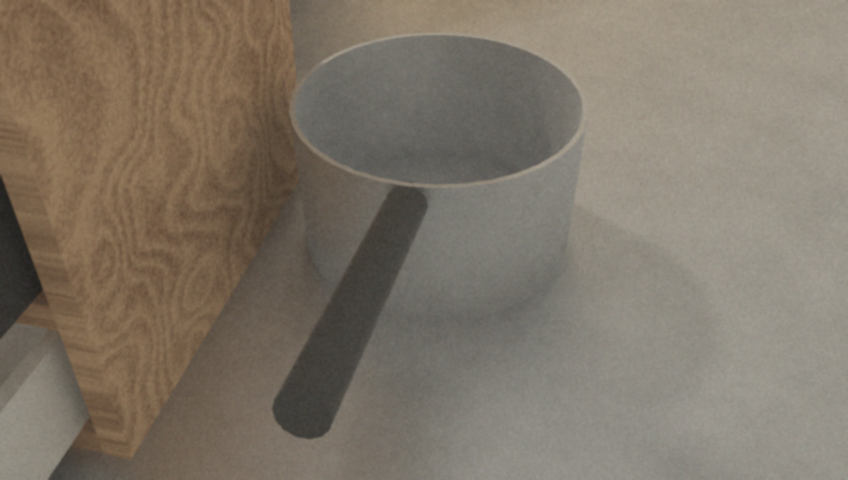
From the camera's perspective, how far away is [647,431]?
0.446 metres

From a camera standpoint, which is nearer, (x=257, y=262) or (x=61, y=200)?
(x=61, y=200)

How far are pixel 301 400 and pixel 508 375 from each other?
0.191 m

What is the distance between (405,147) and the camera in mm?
622

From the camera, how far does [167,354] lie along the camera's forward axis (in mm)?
454

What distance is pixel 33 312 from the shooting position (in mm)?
379

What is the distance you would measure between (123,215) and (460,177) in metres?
0.269

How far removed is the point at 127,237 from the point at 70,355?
0.187ft

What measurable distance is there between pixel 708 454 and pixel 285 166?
0.311 m

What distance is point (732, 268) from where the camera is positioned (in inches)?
21.31

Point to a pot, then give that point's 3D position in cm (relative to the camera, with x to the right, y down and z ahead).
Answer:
(464, 231), at (2.1, -0.4, 46.4)

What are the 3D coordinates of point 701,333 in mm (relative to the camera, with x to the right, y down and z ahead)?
(155, 52, 499)

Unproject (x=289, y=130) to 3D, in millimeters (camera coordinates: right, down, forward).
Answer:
(-87, -71, 578)

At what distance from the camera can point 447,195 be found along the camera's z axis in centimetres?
44.8

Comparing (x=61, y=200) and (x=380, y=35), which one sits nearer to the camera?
(x=61, y=200)

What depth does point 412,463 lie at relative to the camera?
16.98 inches

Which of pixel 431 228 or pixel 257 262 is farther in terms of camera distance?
pixel 257 262

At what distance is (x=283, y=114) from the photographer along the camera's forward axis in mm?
563
